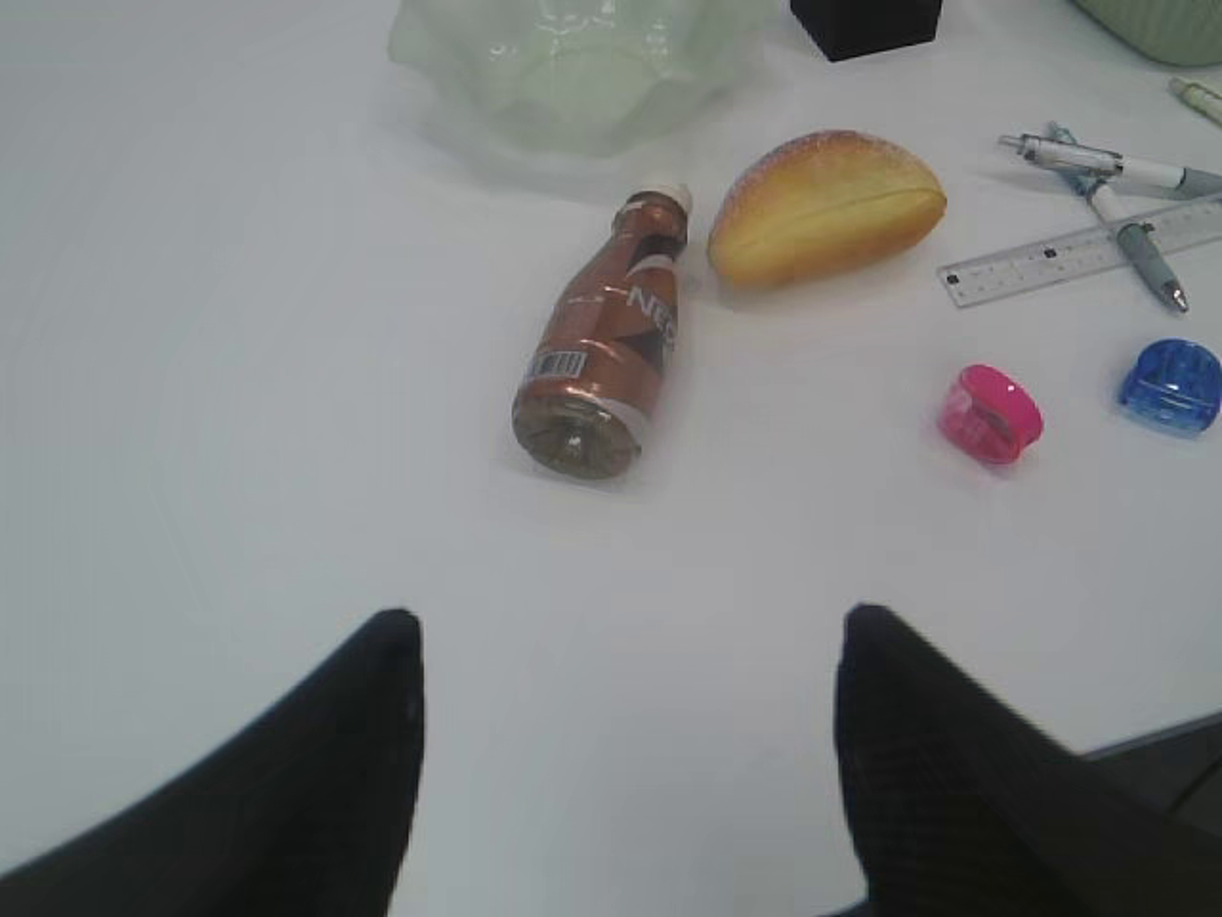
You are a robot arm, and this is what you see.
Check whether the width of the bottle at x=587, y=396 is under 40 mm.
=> No.
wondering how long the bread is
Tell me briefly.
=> That's around 108 mm.
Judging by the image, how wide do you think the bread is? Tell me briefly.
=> Close to 65 mm.
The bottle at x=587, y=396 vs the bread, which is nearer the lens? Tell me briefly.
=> The bottle is nearer the lens.
